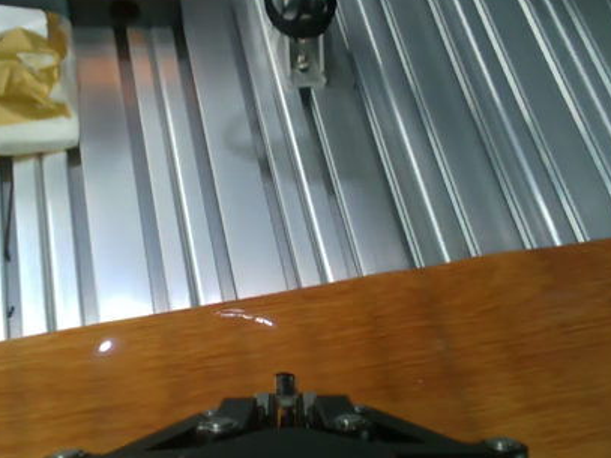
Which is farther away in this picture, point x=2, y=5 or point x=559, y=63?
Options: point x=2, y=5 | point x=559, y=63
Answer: point x=559, y=63
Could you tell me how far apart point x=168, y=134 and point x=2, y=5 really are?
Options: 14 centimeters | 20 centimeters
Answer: 14 centimeters
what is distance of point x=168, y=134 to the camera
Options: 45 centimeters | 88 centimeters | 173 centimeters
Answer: 45 centimeters
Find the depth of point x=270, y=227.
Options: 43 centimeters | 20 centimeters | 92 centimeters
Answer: 43 centimeters
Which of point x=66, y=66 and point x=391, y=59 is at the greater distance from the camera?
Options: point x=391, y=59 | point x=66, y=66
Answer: point x=391, y=59
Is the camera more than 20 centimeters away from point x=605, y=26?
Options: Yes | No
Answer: Yes
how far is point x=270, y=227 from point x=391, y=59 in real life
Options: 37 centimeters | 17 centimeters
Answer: 17 centimeters
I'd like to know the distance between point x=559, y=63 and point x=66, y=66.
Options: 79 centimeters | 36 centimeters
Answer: 36 centimeters
